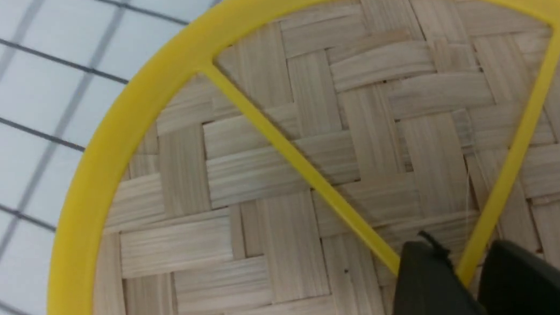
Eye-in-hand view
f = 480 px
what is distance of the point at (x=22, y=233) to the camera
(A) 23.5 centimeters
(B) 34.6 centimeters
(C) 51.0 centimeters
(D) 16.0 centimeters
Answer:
A
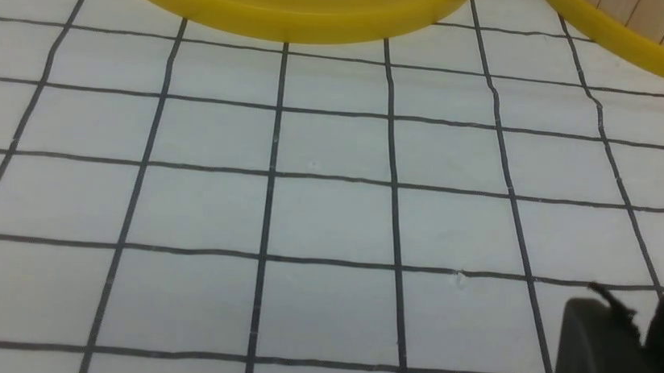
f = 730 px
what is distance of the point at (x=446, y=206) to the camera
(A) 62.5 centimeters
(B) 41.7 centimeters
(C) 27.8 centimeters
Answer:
C
